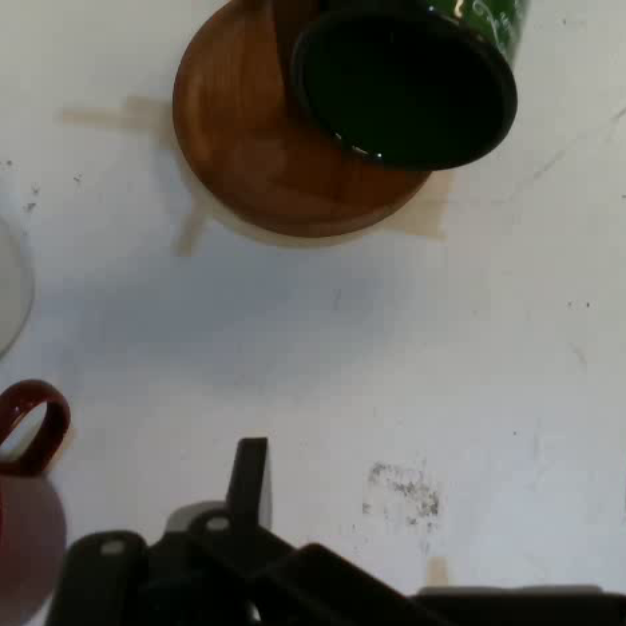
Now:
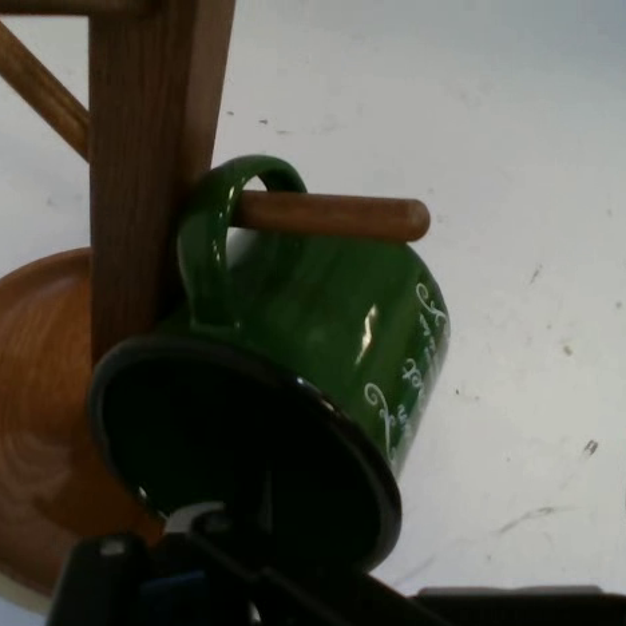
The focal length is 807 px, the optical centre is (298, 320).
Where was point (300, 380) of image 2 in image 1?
[431, 8]
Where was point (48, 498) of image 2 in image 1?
[278, 175]
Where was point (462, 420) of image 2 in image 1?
[572, 44]
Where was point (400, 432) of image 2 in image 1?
[505, 32]
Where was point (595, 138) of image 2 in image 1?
out of view
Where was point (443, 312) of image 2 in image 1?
out of view
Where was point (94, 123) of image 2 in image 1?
out of view
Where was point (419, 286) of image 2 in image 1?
out of view
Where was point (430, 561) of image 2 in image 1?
[561, 153]
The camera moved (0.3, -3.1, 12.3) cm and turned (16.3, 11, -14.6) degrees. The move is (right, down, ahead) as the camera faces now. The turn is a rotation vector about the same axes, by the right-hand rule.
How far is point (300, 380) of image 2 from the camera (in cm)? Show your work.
Same point in image 1: (431, 8)
Lens distortion: small
Corrected for the turn = (431, 8) rotated by (-16.3, -11, 14.6) degrees = (313, 274)
Shift in y = 274 - 380 = -106 px
Pixels from centre = 274 - 320 = -46 px
Depth = (focal length * move down - pixels from centre * move ahead) / shift = (807 * (-3.1) - (-46) * 12.3) / (-106) = (-2501.7 - (-565.8)) / (-106) = -1935.9 / (-106) = 18.3 cm
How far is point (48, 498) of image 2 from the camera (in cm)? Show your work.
Same point in image 1: (278, 175)
Lens distortion: small
Corrected for the turn = (278, 175) rotated by (-16.3, -11, 14.6) degrees = (131, 384)
Shift in y = 384 - 498 = -114 px
Pixels from centre = 384 - 320 = 64 px
Depth = (focal length * move down - pixels from centre * move ahead) / shift = (807 * (-3.1) - 64 * 12.3) / (-114) = (-2501.7 - 787.2) / (-114) = -3288.9 / (-114) = 28.9 cm
